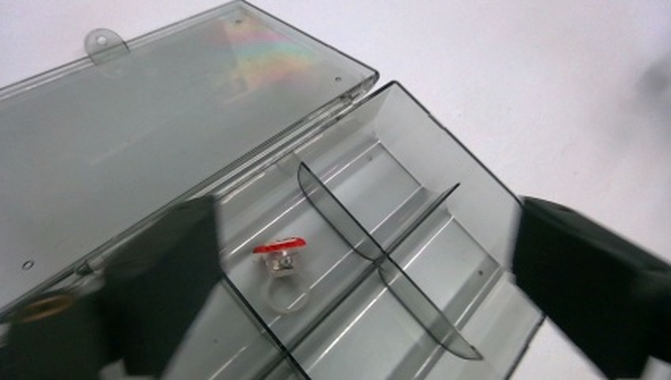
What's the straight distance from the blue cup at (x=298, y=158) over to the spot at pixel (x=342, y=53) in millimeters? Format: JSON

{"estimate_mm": null}

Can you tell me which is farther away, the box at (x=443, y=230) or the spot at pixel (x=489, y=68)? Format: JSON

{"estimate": "spot at pixel (x=489, y=68)"}

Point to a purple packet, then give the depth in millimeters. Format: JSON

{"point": null, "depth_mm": null}

